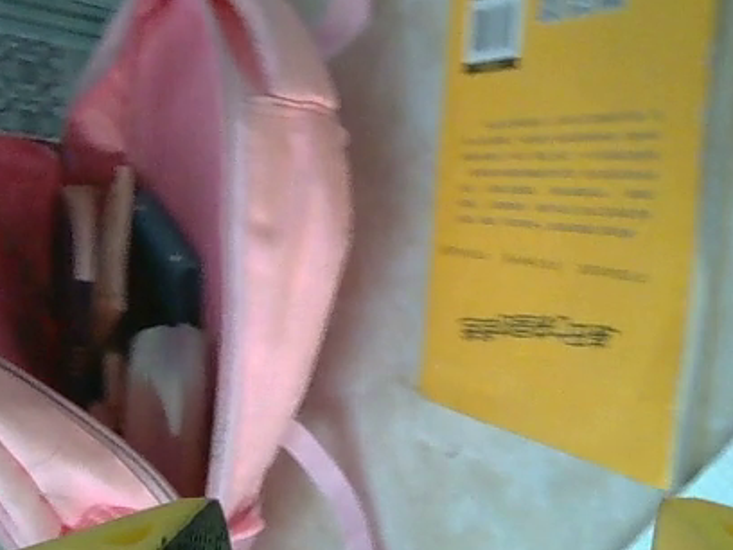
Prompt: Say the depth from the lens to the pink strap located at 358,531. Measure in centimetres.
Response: Approximately 42 cm.

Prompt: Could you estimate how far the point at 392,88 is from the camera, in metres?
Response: Approximately 0.39 m.

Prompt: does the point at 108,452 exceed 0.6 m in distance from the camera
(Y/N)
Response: N.

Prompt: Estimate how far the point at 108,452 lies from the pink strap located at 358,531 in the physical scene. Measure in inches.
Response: Approximately 7 in.

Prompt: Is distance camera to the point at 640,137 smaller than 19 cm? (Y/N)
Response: N.

